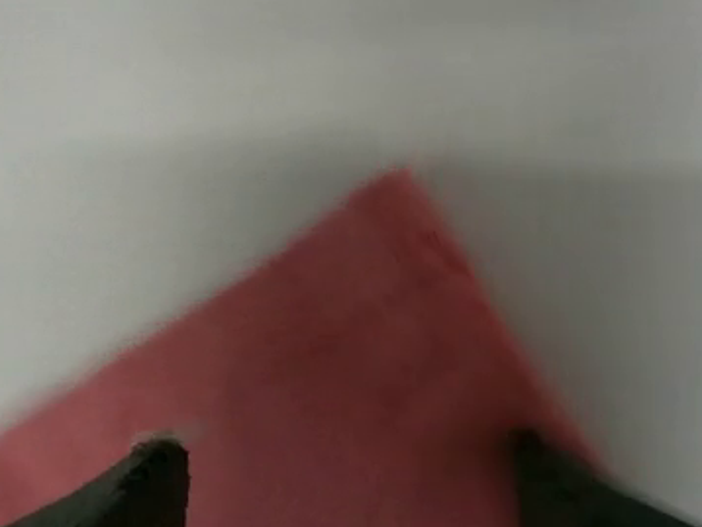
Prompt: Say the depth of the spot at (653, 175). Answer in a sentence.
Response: The spot at (653, 175) has a depth from the camera of 0.143 metres.

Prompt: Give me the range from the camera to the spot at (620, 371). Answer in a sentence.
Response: Along the camera's viewing axis, the spot at (620, 371) is 0.149 metres out.

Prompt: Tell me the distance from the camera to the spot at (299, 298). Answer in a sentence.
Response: Relative to the camera, the spot at (299, 298) sits at a depth of 0.167 metres.

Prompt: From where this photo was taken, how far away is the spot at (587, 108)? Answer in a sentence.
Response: The distance between the lens and the spot at (587, 108) is 0.145 metres.

